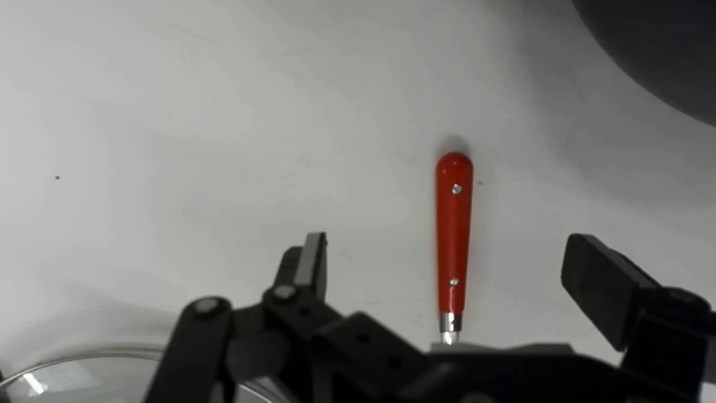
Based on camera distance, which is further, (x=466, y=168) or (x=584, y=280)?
(x=466, y=168)

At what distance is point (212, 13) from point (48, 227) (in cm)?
15.1

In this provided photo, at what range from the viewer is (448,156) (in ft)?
0.696

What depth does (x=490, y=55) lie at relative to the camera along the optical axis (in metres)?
0.202

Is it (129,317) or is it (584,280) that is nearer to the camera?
(584,280)

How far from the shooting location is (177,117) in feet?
0.718

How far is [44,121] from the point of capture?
22.4 cm

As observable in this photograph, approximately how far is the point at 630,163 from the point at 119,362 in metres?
0.303

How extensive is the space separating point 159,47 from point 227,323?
0.531 ft

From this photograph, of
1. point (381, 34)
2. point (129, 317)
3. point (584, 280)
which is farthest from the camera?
point (129, 317)

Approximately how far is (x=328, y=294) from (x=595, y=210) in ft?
0.487

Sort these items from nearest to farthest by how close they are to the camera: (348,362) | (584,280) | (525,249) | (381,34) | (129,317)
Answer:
1. (348,362)
2. (584,280)
3. (381,34)
4. (525,249)
5. (129,317)

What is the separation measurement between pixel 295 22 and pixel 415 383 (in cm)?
17.4

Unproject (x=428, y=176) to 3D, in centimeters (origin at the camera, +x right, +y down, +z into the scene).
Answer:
(3.6, -1.3, 22.2)

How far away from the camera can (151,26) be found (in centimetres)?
20.6

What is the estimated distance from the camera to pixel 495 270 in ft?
0.777

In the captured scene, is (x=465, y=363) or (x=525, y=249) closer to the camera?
(x=465, y=363)

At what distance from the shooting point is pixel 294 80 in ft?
0.690

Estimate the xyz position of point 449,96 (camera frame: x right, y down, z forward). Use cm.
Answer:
(4.4, -5.0, 20.9)

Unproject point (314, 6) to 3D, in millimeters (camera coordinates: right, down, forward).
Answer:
(-20, -90, 199)

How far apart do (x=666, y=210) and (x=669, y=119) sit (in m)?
0.047

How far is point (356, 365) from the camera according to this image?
0.277ft

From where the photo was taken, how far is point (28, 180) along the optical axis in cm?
23.4
